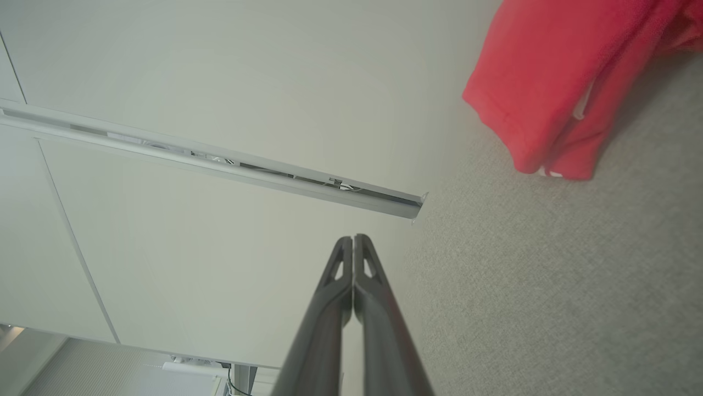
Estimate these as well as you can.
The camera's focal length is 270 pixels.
The distance from the camera to the garment at pixel <549, 88> is 151 millimeters.
The distance from the camera to the surface at <89, 99> is 586 millimeters.
The z-distance from the camera to the surface at <271, 133> is 639 millimeters.
